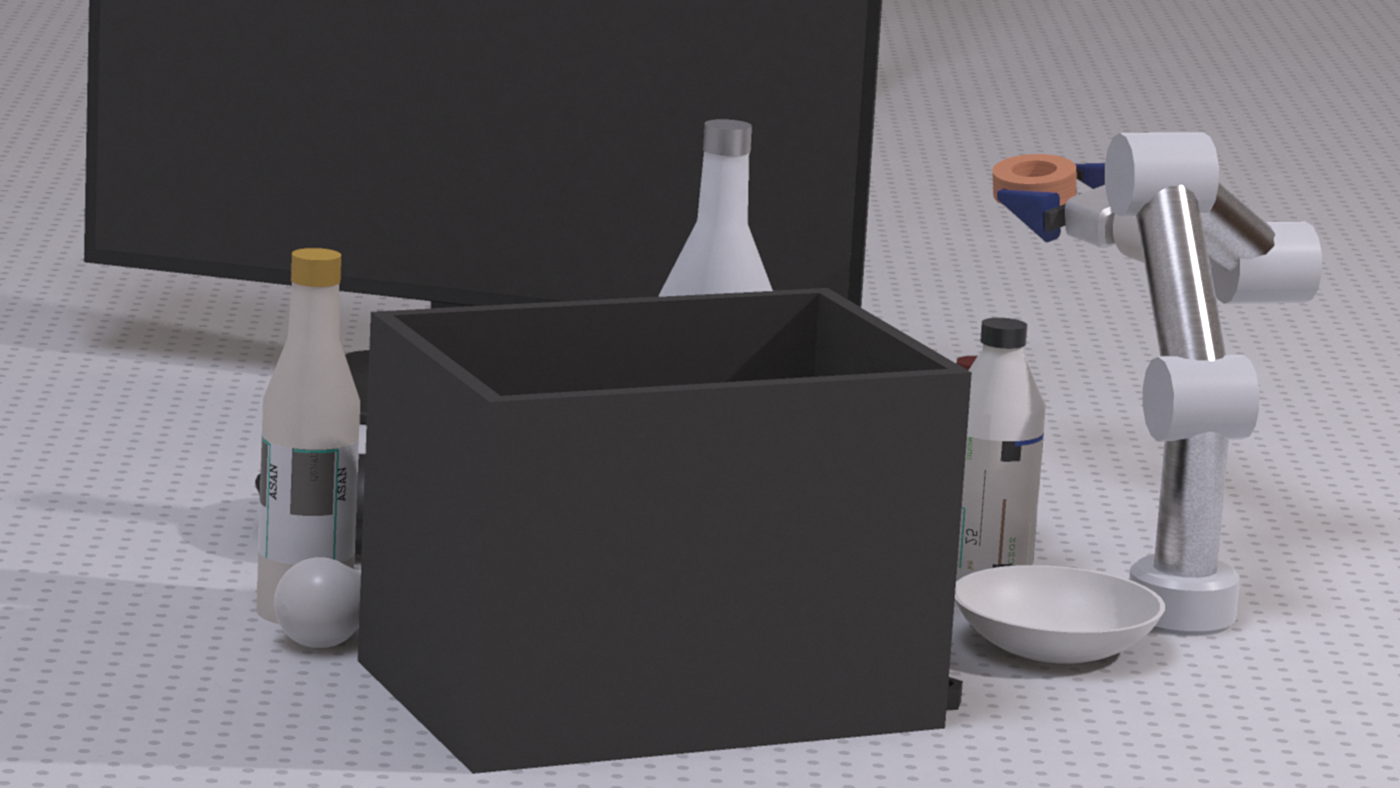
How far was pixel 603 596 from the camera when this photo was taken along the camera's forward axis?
254.8 cm

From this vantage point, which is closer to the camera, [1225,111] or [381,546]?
[381,546]

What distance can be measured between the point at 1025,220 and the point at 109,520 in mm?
659

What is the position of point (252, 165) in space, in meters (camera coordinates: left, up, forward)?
(0.327, 0.167, 3.272)

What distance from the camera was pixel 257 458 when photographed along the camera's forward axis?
312.3 centimetres

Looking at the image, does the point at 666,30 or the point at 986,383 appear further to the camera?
the point at 666,30

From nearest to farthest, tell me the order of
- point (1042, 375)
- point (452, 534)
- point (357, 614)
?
point (452, 534), point (357, 614), point (1042, 375)

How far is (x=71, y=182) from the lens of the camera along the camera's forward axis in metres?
3.90

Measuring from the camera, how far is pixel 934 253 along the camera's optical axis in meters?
3.82

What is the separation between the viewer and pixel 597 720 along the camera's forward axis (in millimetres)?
2568

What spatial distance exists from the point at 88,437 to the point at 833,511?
75.4 centimetres

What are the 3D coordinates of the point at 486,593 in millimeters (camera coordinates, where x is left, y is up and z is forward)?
(120, -112, 2518)

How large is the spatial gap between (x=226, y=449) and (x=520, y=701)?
0.65 metres

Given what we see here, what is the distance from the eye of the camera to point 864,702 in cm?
263.6

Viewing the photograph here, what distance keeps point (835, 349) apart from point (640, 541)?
0.851 feet

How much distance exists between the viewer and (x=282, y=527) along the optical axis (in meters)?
2.76

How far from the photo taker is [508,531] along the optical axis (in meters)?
2.51
